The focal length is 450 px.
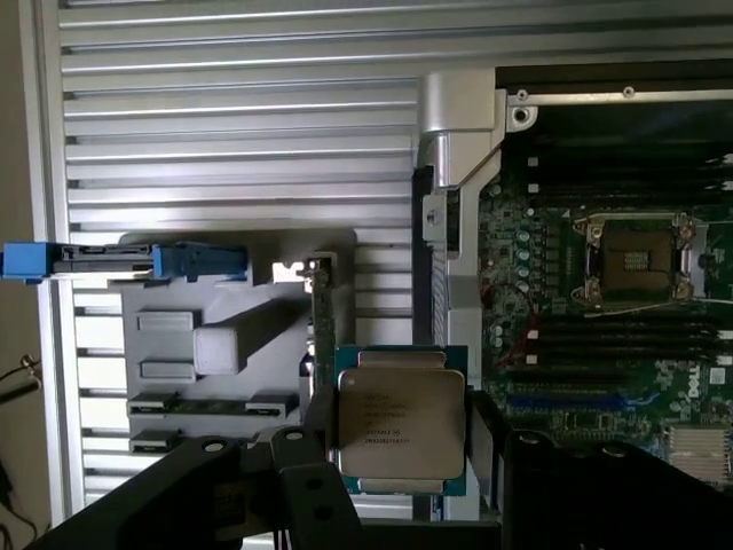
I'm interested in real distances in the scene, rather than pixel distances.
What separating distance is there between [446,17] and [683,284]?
295 millimetres

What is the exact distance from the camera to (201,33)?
39.7cm

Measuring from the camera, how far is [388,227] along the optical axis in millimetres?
394

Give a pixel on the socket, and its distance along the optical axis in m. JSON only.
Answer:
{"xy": [635, 257], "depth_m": 0.361}

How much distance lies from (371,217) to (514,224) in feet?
0.394

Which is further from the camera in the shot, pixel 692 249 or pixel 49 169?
pixel 49 169

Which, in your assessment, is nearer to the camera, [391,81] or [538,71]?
[538,71]

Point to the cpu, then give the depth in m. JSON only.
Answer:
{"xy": [401, 419], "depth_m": 0.137}

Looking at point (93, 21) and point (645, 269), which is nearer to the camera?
point (645, 269)

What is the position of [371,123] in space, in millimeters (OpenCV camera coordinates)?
(5, -135, 387)

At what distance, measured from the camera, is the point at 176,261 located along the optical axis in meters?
0.253

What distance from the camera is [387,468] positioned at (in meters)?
0.136

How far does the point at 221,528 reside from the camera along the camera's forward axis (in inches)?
3.74

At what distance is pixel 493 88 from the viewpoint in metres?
0.217

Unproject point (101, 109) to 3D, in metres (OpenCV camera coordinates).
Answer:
(-0.242, -0.156, 0.408)

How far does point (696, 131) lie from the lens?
1.021ft

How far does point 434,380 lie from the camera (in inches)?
5.41

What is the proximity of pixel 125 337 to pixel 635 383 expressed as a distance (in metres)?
0.449

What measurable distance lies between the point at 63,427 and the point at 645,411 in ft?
1.755
